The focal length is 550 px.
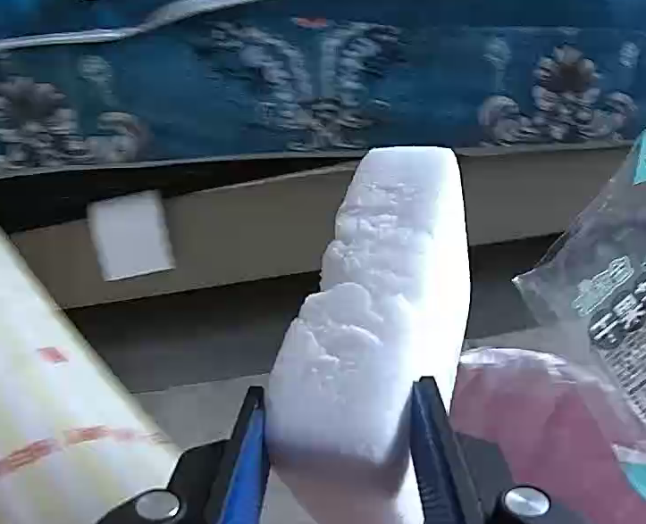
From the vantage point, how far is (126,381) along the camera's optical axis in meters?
0.744

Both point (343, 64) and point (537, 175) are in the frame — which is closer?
point (343, 64)

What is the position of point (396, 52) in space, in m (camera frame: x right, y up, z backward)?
(0.072, 0.208, -0.515)

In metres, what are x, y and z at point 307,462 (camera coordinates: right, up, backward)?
(-0.003, -0.040, -0.105)

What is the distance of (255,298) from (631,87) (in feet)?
2.065

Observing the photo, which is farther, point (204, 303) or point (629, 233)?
point (204, 303)

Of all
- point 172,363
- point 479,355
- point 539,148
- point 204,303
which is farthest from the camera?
point 204,303

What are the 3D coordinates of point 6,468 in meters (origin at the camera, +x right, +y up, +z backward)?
(-0.135, -0.087, -0.194)

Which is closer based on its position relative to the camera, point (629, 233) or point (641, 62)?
point (629, 233)

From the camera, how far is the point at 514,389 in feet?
1.385

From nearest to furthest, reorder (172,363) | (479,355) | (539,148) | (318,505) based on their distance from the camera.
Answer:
(318,505), (479,355), (539,148), (172,363)

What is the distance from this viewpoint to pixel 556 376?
1.328ft

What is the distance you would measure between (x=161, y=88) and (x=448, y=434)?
1.576ft

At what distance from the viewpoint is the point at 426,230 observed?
0.438ft

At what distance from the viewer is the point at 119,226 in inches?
23.24

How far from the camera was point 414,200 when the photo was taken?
0.466 ft

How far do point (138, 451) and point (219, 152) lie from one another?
379 mm

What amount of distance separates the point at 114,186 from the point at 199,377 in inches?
12.18

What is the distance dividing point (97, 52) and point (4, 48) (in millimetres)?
90

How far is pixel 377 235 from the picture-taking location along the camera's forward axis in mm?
135

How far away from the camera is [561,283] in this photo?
0.712ft

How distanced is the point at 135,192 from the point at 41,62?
184 mm

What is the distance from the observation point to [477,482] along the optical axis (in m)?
0.082
